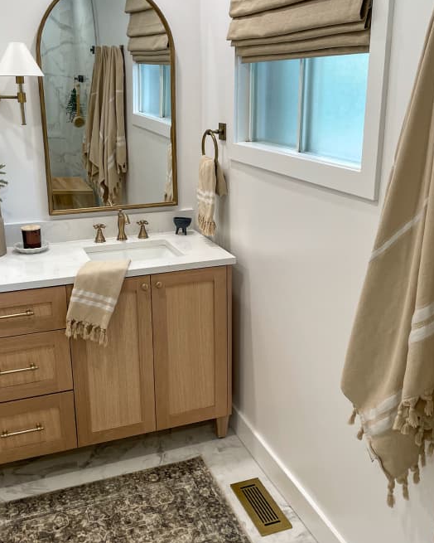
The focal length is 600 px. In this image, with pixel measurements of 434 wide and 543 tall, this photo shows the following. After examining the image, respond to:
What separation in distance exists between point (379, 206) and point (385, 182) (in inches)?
2.5

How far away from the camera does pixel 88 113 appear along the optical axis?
2471 mm

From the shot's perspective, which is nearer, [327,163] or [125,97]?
[327,163]

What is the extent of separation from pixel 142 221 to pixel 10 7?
3.30ft

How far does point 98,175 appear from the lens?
2.58 m

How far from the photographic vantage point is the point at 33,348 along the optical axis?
7.20 feet

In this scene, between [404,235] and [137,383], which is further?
[137,383]

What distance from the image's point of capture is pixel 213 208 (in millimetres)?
2498

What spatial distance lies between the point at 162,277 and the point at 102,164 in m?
0.62

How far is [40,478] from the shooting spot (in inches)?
94.9

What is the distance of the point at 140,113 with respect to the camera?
2596 millimetres

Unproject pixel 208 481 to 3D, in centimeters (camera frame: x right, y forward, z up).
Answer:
(-3, 240, -83)

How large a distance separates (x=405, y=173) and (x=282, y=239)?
0.85 metres

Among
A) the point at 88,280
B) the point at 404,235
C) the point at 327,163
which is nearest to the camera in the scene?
the point at 404,235

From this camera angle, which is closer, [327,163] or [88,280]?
[327,163]

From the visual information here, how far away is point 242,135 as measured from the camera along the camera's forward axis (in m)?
2.38

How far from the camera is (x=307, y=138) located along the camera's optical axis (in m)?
2.02

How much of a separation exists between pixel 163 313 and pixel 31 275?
1.70ft

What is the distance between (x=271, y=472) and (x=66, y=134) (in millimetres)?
1601

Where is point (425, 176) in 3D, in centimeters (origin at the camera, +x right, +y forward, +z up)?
(44, 128, 20)

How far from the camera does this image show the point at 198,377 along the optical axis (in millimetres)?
2500

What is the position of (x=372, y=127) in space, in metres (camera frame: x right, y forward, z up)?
(0.40, 1.56, 0.38)

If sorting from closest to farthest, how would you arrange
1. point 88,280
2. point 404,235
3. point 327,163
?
point 404,235, point 327,163, point 88,280
